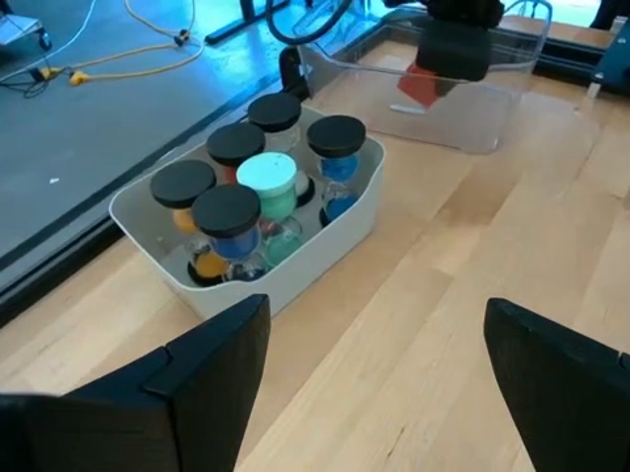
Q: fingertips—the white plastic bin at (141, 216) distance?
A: ~29.8 cm.
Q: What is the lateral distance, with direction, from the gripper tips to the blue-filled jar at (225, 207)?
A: Left: 8.5 cm.
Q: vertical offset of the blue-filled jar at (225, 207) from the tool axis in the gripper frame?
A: Down: 2.2 cm.
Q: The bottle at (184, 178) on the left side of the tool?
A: Yes.
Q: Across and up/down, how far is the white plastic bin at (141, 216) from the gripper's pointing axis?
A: Left: 17.2 cm, down: 4.6 cm.
